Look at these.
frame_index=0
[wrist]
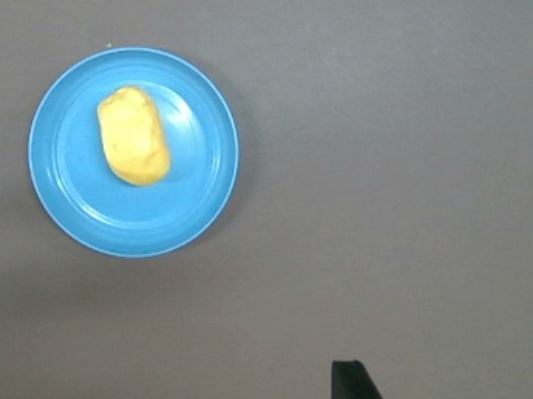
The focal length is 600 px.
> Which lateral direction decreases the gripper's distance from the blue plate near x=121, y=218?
Left
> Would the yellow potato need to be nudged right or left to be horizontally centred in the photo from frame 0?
Right
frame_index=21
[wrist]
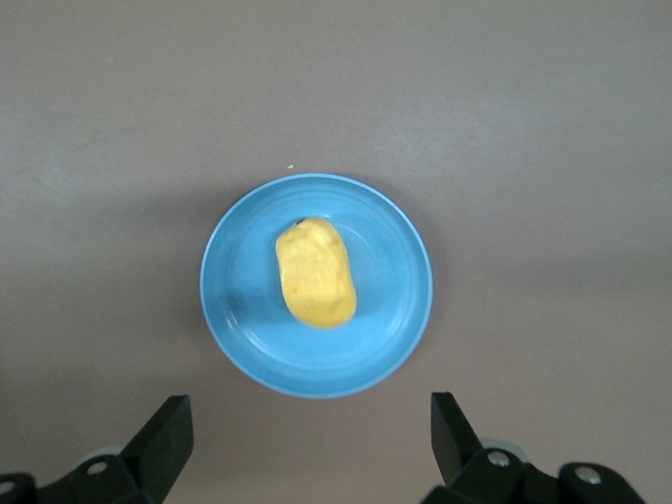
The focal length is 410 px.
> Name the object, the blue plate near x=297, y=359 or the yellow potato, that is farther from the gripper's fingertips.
The blue plate
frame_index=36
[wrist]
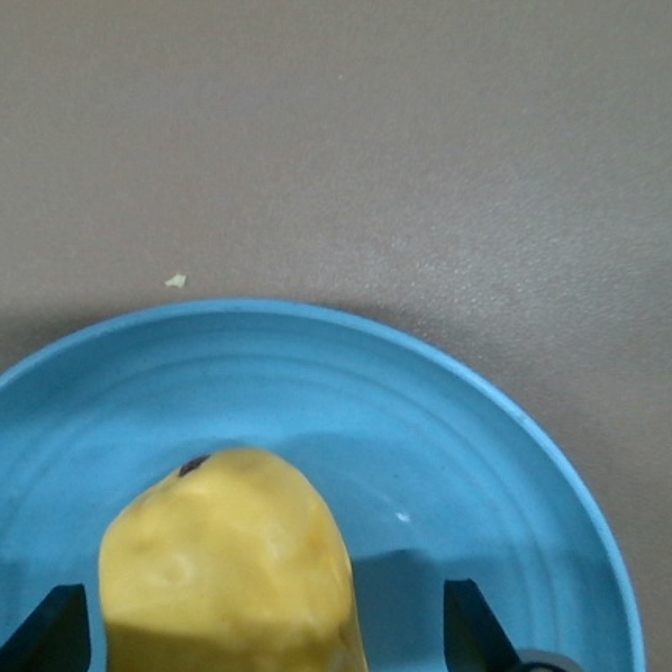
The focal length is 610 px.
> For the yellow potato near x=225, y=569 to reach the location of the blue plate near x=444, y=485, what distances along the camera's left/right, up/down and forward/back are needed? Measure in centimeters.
Right 5.4cm; up 1.3cm; forward 2.9cm
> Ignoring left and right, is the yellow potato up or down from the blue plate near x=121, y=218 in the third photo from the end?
Up
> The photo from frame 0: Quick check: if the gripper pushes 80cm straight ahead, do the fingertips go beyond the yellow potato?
Yes
